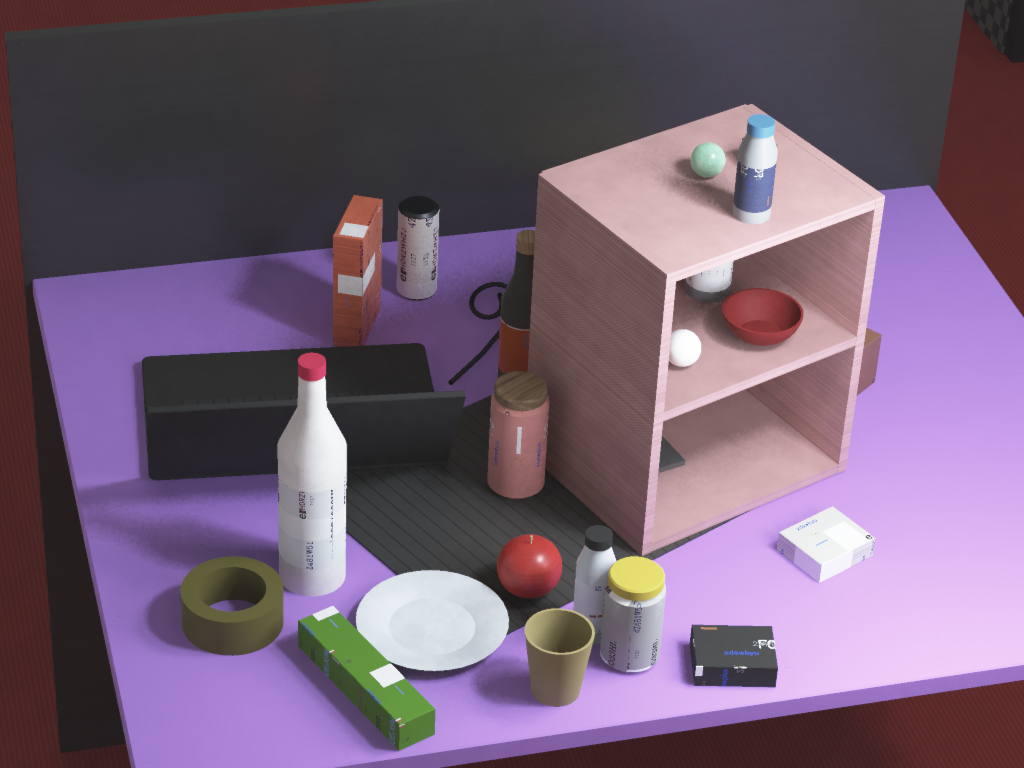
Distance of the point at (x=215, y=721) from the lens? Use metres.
around 2.91 m
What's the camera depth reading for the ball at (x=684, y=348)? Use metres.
around 3.10 m
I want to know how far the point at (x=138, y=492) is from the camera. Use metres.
around 3.23 m
